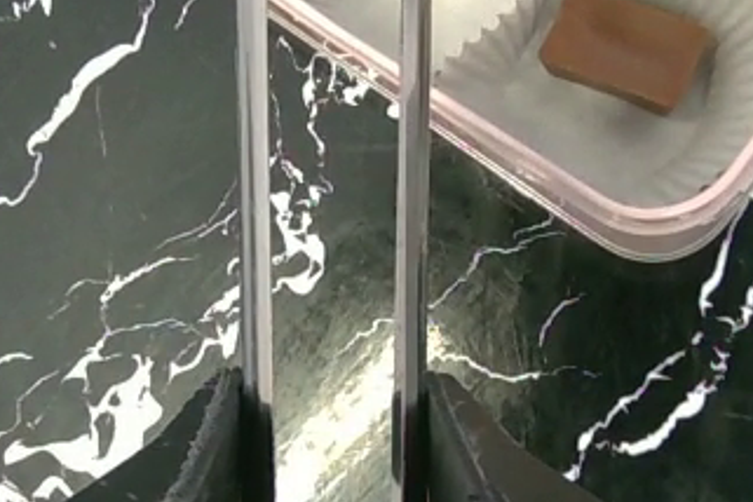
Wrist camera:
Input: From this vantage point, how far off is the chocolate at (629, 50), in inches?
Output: It's roughly 9 in from the lens.
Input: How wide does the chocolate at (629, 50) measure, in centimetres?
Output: Probably around 2 cm.
